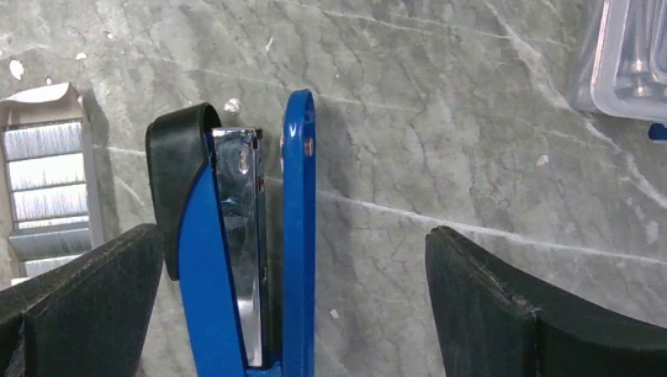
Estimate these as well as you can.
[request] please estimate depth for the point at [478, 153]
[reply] I'd say 22.4cm.
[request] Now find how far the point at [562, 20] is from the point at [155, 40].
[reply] About 16.9cm, straight-line.
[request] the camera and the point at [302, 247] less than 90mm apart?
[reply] no
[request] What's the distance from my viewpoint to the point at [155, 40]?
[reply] I'd estimate 22.1cm.
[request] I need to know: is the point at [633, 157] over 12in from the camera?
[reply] no
